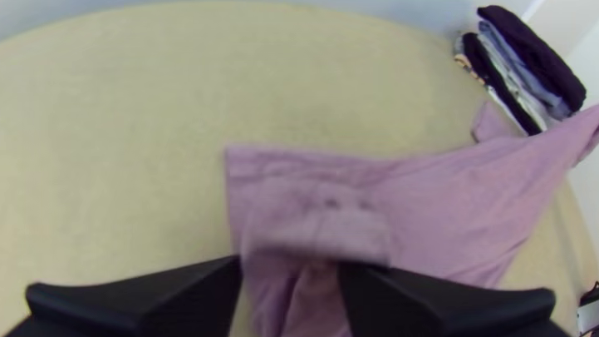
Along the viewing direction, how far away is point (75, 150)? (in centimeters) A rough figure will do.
18 centimeters
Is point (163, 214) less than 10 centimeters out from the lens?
Nope
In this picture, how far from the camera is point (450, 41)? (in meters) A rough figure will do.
0.59 meters
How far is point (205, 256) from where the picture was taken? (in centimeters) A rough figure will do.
18 centimeters
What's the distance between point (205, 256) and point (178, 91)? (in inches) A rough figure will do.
6 inches
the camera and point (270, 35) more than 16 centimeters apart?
Yep
